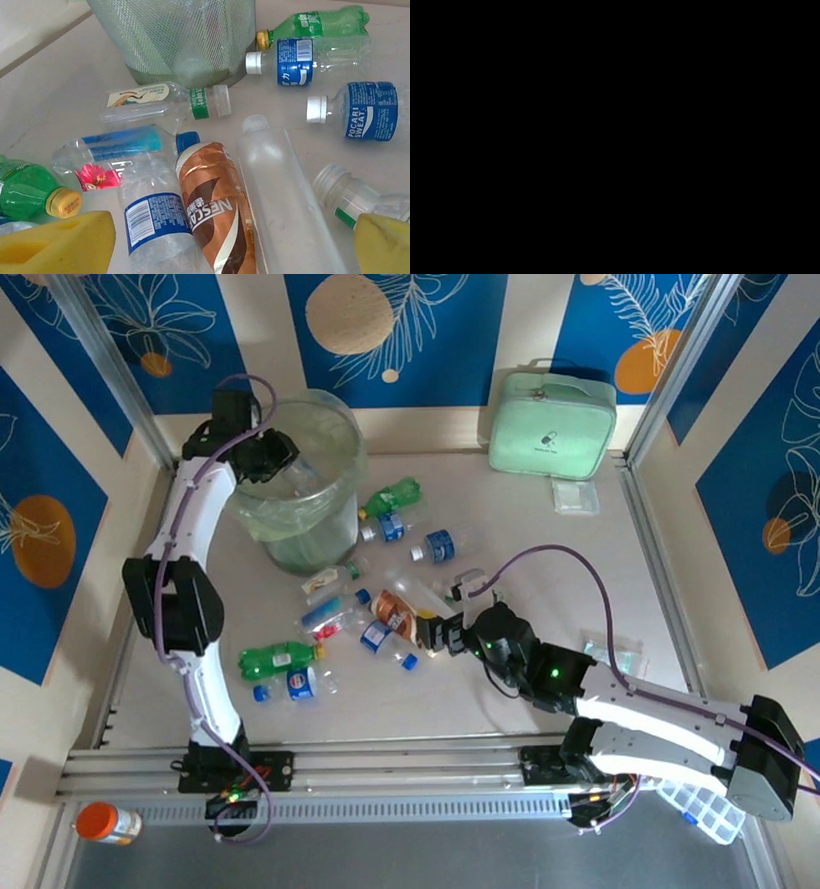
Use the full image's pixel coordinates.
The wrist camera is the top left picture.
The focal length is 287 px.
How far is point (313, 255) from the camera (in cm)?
20.8
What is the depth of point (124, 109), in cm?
34.2
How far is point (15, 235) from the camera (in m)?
0.073
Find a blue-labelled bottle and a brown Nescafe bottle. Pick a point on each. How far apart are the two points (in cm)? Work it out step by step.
Blue-labelled bottle: pixel (156, 235), depth ≈ 23.5 cm
Brown Nescafe bottle: pixel (219, 220), depth ≈ 23.6 cm
Difference in the image plane ≈ 5.3 cm
Depth difference = 23.6 − 23.5 = 0.1 cm
Distance = √(difference in the image plane² + depth difference²) = √(5.3² + 0.1²) = 5.3 cm
